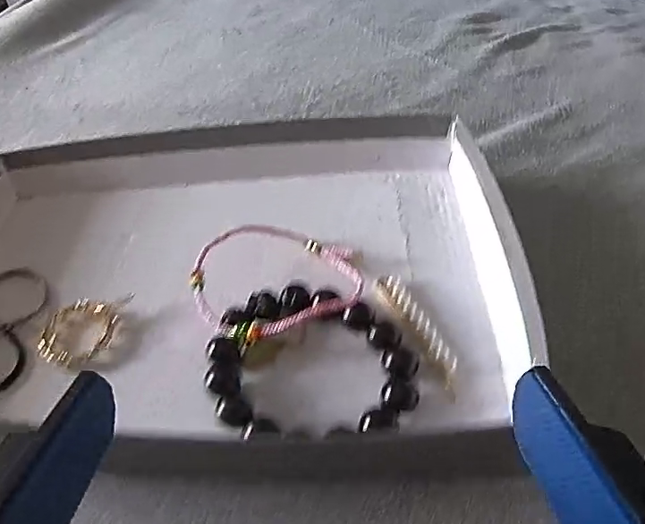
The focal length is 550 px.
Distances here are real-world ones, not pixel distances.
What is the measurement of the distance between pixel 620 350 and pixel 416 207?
0.423 ft

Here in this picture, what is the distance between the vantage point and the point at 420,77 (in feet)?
1.33

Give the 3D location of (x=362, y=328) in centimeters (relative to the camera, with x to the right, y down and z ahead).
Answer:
(1.7, 2.8, 22.8)

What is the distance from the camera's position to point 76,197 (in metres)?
0.32

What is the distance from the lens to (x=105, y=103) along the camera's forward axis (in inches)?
16.68

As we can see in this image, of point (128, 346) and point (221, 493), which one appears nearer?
point (221, 493)

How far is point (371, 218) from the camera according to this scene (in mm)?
286

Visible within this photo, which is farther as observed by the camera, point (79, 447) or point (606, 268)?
point (606, 268)

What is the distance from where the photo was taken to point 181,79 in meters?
0.44

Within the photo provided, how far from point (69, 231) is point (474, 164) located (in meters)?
0.23

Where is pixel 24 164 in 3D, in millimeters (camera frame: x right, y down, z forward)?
(-191, -61, 313)

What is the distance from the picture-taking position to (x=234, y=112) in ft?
1.27

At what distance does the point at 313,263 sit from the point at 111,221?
126 millimetres

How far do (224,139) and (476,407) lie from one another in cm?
19.9

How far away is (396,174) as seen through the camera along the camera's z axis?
1.019ft

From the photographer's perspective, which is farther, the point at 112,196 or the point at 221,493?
the point at 112,196

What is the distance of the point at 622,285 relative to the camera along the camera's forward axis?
241 mm

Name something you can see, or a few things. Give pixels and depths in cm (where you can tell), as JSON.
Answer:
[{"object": "pink cord bracelet", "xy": [267, 273]}, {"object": "pearl hair pin", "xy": [419, 331], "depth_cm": 22.6}, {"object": "gold ring clip", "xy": [83, 333]}, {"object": "shallow grey tray", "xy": [513, 255], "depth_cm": 21.6}, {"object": "black bead bracelet", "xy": [316, 362]}]
